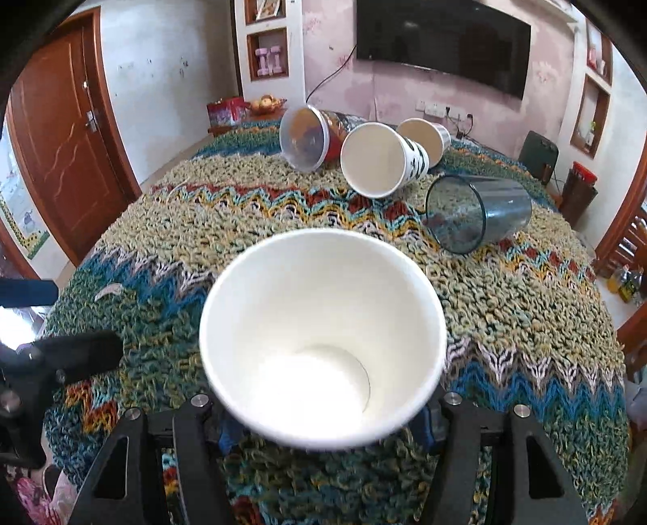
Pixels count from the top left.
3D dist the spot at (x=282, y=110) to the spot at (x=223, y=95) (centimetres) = 174
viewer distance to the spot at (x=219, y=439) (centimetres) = 6
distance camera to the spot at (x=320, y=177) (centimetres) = 27
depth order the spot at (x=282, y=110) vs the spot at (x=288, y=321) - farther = spot at (x=282, y=110)
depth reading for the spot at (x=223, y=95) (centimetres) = 210
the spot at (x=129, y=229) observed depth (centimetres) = 23
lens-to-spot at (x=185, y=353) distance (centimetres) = 14
